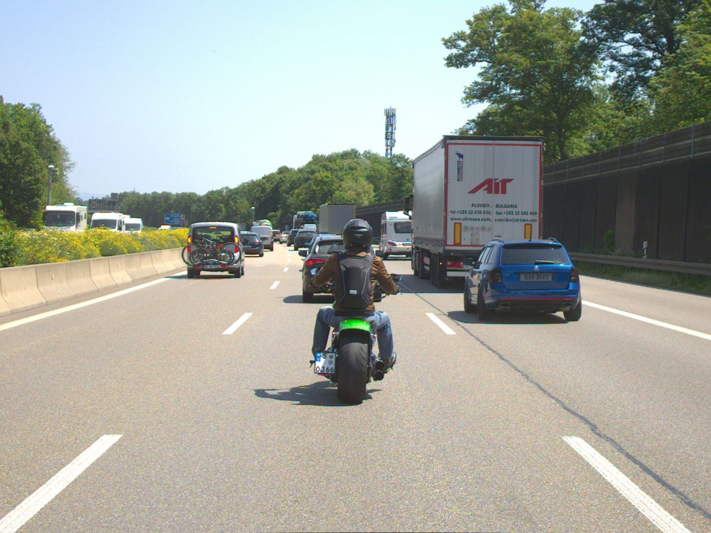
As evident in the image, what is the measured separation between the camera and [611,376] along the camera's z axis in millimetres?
16576

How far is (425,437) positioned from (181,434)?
184 centimetres

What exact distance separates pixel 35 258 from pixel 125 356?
540 inches

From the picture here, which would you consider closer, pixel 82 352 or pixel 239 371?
pixel 239 371

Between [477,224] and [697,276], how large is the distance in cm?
821

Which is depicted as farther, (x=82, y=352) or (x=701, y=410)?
(x=82, y=352)

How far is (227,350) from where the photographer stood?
19527 millimetres

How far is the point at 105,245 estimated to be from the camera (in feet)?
133

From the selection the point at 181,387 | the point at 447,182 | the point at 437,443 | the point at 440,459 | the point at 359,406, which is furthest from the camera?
the point at 447,182

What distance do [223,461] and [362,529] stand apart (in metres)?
2.39

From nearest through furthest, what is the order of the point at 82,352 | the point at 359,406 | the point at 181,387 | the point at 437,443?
1. the point at 437,443
2. the point at 359,406
3. the point at 181,387
4. the point at 82,352

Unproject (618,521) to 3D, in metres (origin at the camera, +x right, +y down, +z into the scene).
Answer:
(1.42, 1.37, 8.23)

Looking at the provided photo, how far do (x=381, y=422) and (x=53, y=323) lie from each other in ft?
44.2

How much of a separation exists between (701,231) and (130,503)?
42.6 meters

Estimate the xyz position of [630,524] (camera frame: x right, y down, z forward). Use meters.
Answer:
(1.46, 1.36, 8.06)

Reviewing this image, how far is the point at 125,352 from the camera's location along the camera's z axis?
19.4 meters

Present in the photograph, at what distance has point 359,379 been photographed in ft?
42.1

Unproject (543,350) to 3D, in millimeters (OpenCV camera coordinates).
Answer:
(2478, 1098, 20076)

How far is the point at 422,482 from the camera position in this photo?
938 centimetres

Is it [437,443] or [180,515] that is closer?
[180,515]

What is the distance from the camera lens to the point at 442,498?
28.8 ft

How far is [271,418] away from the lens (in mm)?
12524

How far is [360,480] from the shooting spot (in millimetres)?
9483
